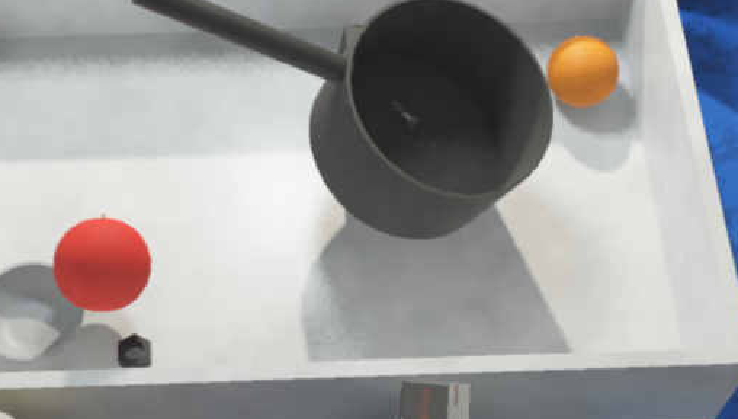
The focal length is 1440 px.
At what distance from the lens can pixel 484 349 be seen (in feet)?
3.801

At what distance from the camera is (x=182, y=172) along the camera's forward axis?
1222mm

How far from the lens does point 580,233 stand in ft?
3.988

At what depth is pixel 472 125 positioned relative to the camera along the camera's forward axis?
1.200 m

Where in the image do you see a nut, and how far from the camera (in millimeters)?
(131, 344), 1133 millimeters

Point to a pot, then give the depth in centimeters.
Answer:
(432,79), 120.3 centimeters

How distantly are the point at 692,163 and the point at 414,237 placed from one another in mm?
220

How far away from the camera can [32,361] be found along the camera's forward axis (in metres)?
1.103

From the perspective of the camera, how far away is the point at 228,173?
4.016 feet

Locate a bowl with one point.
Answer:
(26, 313)

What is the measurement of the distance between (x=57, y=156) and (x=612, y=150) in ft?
1.569

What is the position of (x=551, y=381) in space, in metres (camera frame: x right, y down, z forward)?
(0.130, 0.124, 1.046)

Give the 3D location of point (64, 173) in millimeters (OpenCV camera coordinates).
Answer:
(-259, -30, 1215)

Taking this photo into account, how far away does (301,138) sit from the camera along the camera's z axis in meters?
1.245

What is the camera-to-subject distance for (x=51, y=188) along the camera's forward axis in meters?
1.207

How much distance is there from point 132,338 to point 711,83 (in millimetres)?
561

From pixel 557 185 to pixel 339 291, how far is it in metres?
0.213
